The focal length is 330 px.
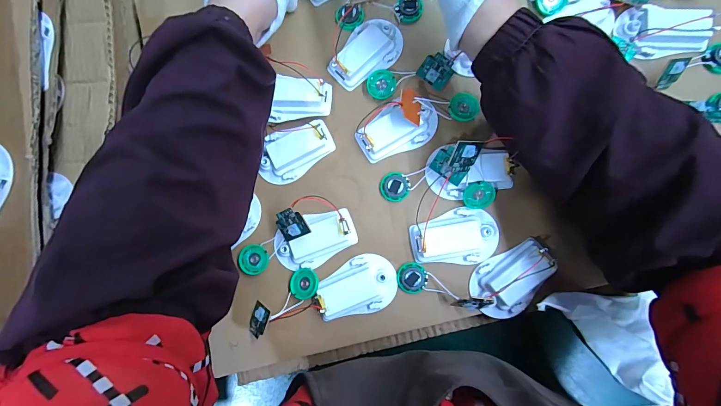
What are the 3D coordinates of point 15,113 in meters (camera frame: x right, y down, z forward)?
(-0.267, -0.069, 0.258)

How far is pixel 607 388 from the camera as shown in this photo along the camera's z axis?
12.37 inches

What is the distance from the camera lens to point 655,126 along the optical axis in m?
0.205

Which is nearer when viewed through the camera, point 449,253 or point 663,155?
point 663,155

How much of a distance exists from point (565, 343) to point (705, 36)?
0.310 meters

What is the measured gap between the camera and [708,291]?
7.41 inches

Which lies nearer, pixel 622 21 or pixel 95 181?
pixel 95 181

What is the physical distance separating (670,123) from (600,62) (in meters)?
0.055

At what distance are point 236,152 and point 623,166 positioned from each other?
0.266m

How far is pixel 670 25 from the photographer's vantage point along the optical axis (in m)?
0.299

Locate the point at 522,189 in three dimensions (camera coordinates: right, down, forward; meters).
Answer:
(0.152, -0.013, 0.313)

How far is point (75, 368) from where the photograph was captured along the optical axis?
6.21 inches

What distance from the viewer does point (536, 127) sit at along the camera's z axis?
0.234m

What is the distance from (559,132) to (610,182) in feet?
0.150

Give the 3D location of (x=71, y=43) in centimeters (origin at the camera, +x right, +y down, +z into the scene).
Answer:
(-28.8, -15.9, 33.4)

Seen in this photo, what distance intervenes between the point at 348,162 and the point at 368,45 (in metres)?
0.116

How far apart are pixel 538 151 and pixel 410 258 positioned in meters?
0.145

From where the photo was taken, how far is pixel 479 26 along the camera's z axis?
0.236 metres

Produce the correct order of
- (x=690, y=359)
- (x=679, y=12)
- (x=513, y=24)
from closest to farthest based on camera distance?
(x=690, y=359), (x=513, y=24), (x=679, y=12)

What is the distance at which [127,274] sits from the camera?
177 mm

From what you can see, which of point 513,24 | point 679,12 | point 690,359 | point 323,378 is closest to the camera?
point 690,359

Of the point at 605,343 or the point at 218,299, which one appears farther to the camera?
the point at 605,343

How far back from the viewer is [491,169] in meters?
0.306
